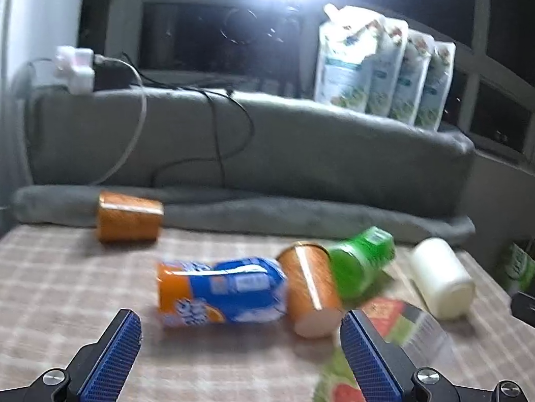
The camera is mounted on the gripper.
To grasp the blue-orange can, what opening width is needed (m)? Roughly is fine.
It measures about 0.06 m.
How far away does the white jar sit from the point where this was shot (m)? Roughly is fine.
Its depth is about 0.32 m.
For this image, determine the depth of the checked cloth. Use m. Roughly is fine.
I'd say 0.29 m.
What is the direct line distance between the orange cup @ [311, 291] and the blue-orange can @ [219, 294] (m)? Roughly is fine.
About 0.09 m, straight-line.
